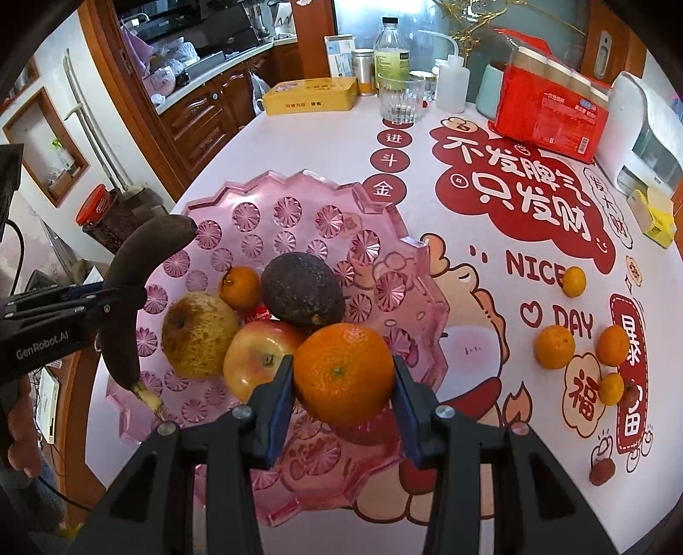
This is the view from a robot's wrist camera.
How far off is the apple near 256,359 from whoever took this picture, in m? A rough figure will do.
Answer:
roughly 0.16 meters
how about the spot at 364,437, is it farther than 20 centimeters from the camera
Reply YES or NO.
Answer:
NO
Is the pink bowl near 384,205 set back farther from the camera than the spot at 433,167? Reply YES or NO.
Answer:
NO
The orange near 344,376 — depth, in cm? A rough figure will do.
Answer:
roughly 9 centimeters
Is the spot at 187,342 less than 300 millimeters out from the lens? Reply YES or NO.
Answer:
YES
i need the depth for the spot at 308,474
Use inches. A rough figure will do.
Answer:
roughly 5 inches
